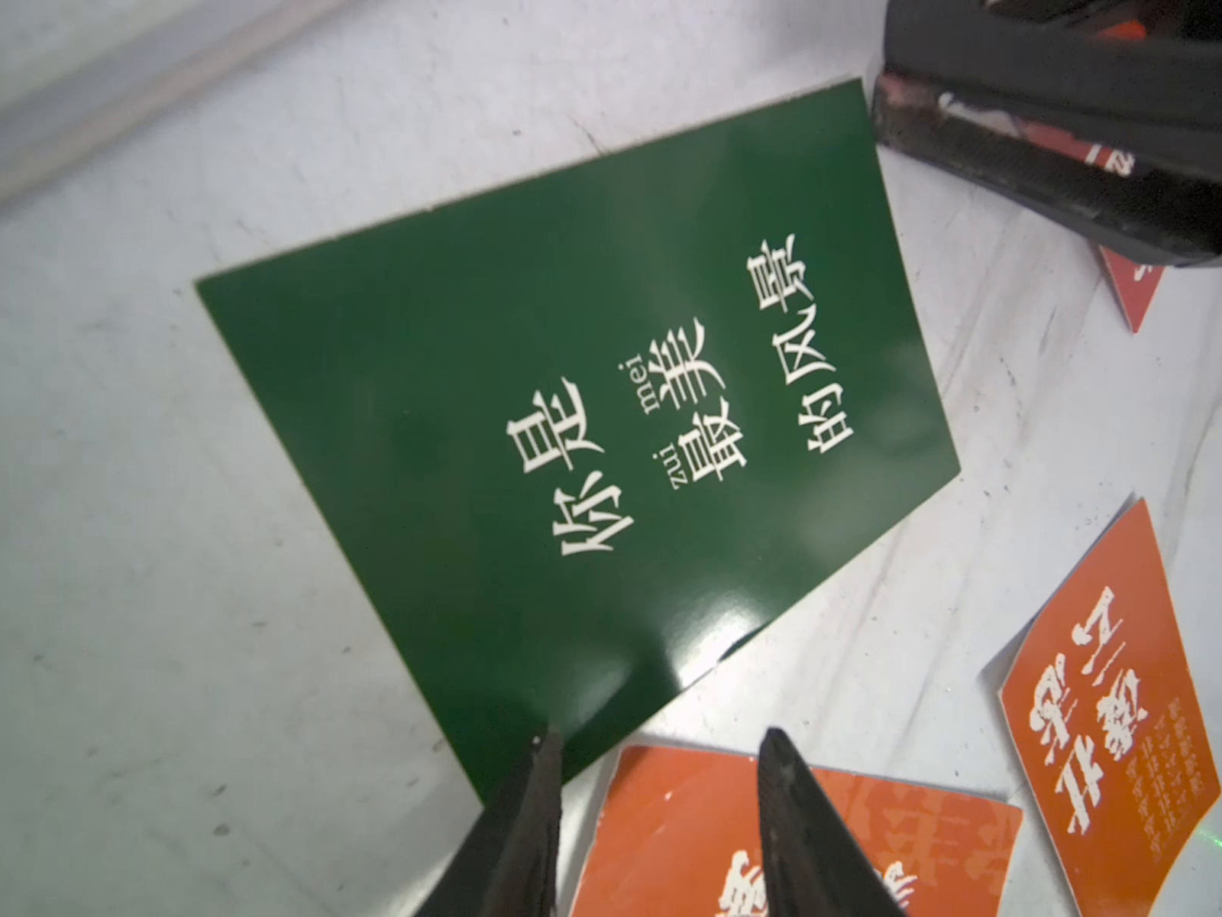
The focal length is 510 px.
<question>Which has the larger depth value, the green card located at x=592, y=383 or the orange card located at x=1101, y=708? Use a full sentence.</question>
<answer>Between the green card located at x=592, y=383 and the orange card located at x=1101, y=708, the more distant from the lens is the orange card.</answer>
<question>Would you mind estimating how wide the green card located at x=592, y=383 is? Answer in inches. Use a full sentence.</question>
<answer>The physical width of the green card located at x=592, y=383 comes out to 4 inches.</answer>
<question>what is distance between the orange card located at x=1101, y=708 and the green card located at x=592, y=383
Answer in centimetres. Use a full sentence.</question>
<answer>A straight line from the orange card located at x=1101, y=708 to the green card located at x=592, y=383 would be 22 centimetres long.</answer>
